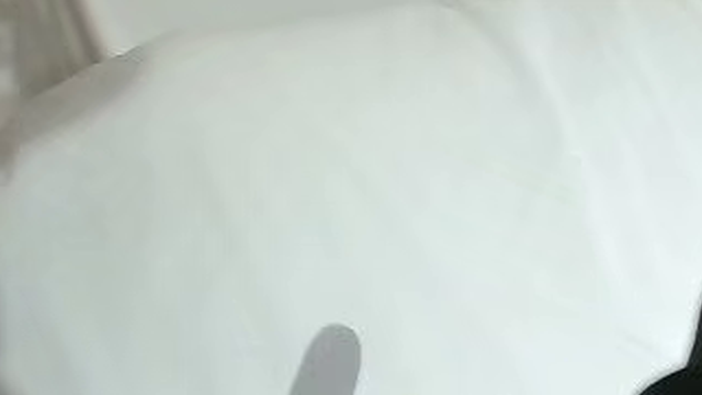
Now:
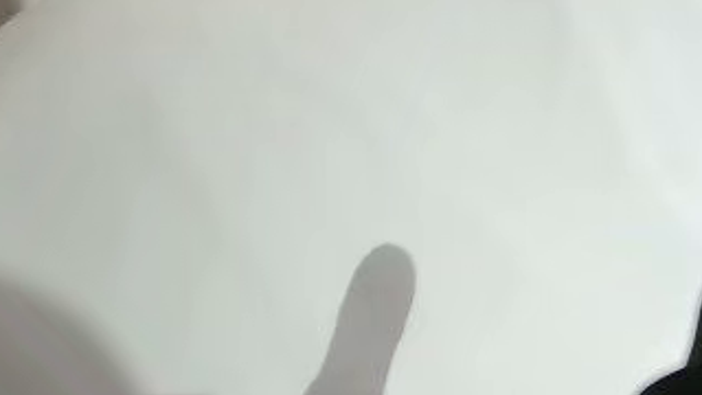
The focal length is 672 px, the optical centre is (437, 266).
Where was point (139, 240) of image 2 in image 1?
[159, 261]
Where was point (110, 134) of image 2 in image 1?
[154, 173]
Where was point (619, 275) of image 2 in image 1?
[572, 360]
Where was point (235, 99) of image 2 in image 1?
[264, 161]
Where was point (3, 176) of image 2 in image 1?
[57, 193]
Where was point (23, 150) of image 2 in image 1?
[78, 174]
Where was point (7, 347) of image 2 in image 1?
[28, 333]
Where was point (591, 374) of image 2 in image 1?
out of view
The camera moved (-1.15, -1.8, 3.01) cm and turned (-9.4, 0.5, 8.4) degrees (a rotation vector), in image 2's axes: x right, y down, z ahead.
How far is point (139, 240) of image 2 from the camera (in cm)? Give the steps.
In image 1: (159, 261)
Lens distortion: small
With the camera's turn undone = (159, 261) rotated by (9.4, -0.5, -8.4) degrees = (143, 192)
Disparity in y = 192 - 240 = -48 px
Pixels from centre = 192 - 266 = -74 px
Depth = (focal length · move down - pixels from centre · move ahead) / disparity = (672 · (-1.8) - (-74) · 3.01) / (-48) = (-1209.6 - (-222.74)) / (-48) = -986.86 / (-48) = 20.6 cm
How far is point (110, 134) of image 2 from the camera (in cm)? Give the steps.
In image 1: (154, 173)
Lens distortion: small
With the camera's turn undone = (154, 173) rotated by (9.4, -0.5, -8.4) degrees = (119, 102)
Disparity in y = 102 - 134 = -32 px
Pixels from centre = 102 - 266 = -164 px
Depth = (focal length · move down - pixels from centre · move ahead) / disparity = (672 · (-1.8) - (-164) · 3.01) / (-32) = (-1209.6 - (-493.64)) / (-32) = -715.96 / (-32) = 22.4 cm
